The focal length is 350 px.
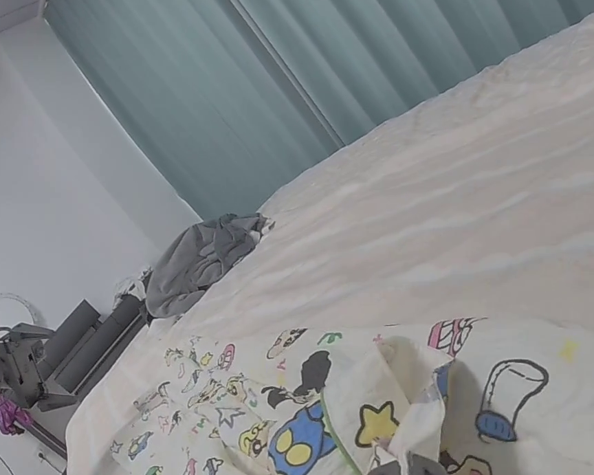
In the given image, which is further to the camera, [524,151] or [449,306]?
[524,151]

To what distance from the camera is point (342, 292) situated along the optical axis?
0.328m

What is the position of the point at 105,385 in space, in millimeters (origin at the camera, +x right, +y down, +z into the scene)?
(-595, 418, 994)

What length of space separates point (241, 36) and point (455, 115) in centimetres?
150.3

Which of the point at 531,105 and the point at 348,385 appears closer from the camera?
the point at 348,385

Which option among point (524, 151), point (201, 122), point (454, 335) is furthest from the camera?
point (201, 122)

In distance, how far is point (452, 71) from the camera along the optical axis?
4.317 feet

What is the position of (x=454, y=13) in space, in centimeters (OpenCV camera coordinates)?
(55.1, -89.3, 117.9)

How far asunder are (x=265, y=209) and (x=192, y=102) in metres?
1.127

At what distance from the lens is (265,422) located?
21.3 centimetres

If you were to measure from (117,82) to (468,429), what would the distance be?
3.079 m

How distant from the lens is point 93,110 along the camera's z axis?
274.6 centimetres

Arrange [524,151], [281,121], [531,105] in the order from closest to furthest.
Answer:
[524,151]
[531,105]
[281,121]

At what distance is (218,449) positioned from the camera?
0.742ft

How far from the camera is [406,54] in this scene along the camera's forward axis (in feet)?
4.559

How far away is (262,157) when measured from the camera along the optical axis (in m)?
2.206

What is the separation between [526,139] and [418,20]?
4.073 feet

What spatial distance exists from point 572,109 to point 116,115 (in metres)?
3.160

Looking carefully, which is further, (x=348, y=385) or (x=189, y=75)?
(x=189, y=75)

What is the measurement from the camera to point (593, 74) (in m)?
0.339

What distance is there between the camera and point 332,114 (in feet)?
5.819

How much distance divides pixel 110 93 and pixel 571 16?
9.777 ft

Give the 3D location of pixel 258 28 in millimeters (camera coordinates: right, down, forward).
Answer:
(-233, -1027, 1691)
